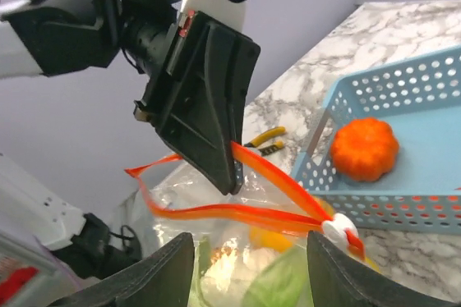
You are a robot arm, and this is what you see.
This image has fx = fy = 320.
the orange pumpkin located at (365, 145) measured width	79 mm.
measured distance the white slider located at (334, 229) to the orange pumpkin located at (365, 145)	240 mm.
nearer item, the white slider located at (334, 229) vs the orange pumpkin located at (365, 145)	The white slider.
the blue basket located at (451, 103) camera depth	415 mm.
